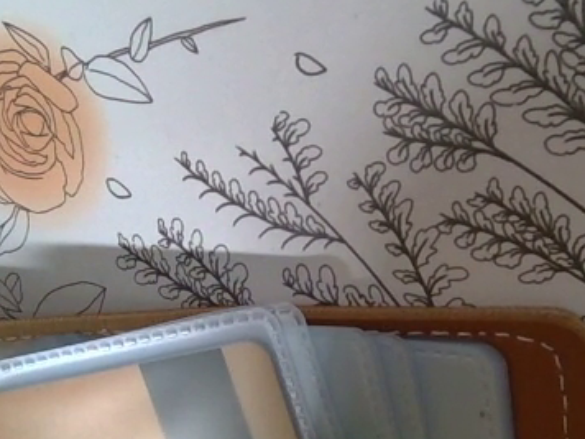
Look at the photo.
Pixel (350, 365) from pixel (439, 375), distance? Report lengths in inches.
0.5 in
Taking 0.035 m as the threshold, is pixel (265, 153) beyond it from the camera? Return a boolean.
true
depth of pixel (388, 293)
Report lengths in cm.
8.3 cm
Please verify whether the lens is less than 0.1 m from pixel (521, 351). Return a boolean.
true
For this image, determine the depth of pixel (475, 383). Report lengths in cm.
7.8 cm
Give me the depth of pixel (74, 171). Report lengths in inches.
4.1 in
